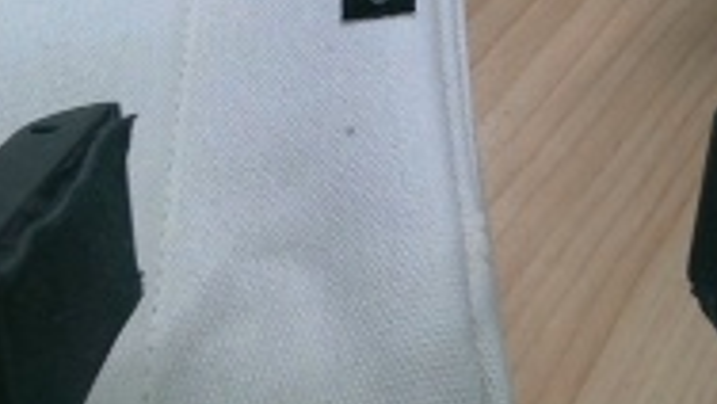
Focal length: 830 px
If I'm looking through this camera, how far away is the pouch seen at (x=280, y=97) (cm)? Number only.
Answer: 18.9
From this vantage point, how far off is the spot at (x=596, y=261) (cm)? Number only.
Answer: 19.1
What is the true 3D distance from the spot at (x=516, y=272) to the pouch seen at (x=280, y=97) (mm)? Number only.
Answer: 67
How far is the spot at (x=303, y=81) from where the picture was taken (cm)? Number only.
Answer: 19.2
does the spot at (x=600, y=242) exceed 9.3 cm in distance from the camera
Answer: yes
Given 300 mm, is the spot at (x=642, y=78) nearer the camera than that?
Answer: yes
